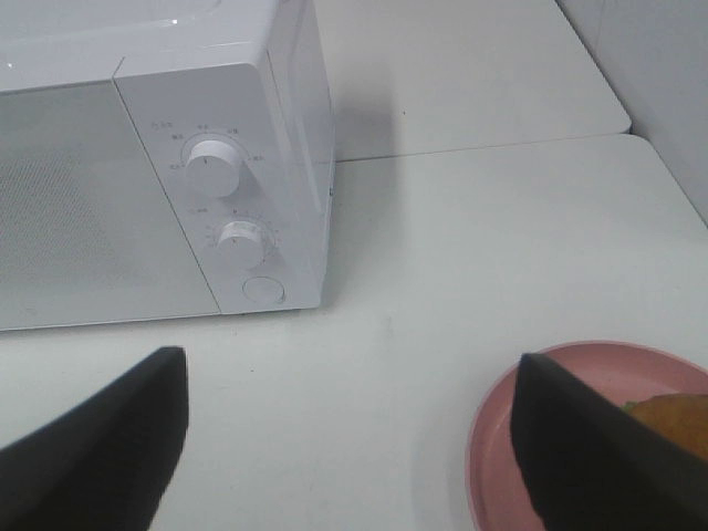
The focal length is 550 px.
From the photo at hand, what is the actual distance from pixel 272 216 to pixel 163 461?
1.044ft

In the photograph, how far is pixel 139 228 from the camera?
42.6cm

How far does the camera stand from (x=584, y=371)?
0.101m

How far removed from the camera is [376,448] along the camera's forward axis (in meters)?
0.412

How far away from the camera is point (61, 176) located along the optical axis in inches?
15.38

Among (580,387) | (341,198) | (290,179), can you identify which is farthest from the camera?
(341,198)

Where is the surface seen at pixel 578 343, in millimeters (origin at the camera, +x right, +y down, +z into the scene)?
(166, 73, 415)

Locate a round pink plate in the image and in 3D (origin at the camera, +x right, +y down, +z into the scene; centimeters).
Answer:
[493,454], at (9.7, 14.5, 38.7)

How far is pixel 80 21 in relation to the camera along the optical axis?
40.8 cm

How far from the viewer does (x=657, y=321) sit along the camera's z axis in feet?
1.511

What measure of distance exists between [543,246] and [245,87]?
1.082 ft

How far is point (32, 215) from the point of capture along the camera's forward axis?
0.416 metres

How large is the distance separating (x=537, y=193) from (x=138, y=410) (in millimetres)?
554

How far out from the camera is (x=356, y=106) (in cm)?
75.7

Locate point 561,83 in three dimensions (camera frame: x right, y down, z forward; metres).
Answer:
(0.273, -0.214, 0.737)

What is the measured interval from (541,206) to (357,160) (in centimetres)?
22.2

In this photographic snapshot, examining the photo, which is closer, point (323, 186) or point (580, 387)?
point (580, 387)

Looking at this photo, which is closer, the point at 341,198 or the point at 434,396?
the point at 434,396
